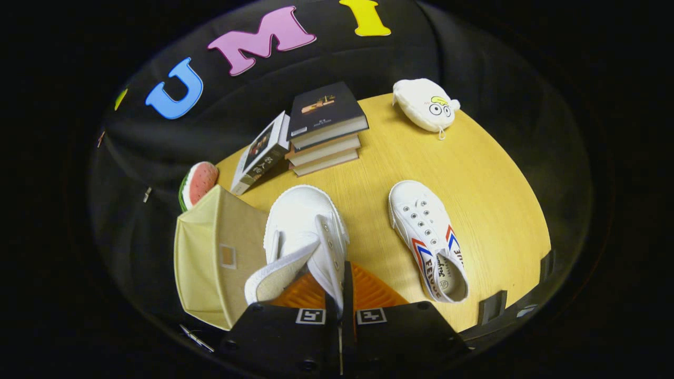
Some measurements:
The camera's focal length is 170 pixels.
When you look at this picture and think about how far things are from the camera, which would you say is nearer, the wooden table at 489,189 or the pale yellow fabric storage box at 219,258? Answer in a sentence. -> Of the wooden table at 489,189 and the pale yellow fabric storage box at 219,258, the one in front from the camera's view is the pale yellow fabric storage box.
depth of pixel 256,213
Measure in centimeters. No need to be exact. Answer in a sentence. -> From where the picture was taken, pixel 256,213 is about 31 cm away.
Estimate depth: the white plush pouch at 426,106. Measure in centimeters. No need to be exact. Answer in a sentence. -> The distance from the camera to the white plush pouch at 426,106 is 31 cm.
